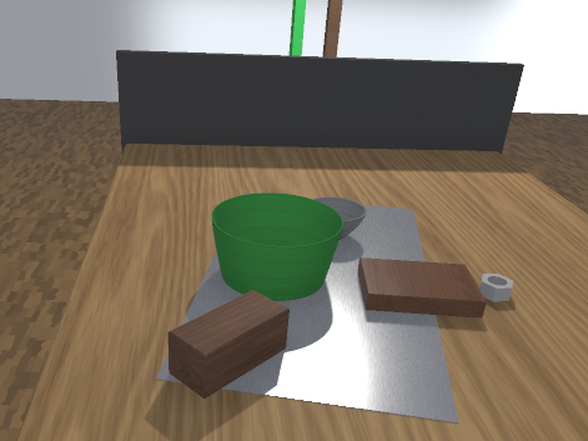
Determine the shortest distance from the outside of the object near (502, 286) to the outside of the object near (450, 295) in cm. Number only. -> 1.2
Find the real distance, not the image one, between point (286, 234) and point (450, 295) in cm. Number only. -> 24.9
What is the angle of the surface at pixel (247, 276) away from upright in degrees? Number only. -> 11
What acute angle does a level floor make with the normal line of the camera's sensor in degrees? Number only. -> 24
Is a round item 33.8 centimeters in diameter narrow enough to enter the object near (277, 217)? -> No.
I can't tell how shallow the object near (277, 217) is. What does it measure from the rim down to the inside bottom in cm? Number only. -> 8.0
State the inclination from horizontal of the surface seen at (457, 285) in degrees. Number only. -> 0
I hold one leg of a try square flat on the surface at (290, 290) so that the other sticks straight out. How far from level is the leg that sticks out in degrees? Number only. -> 12
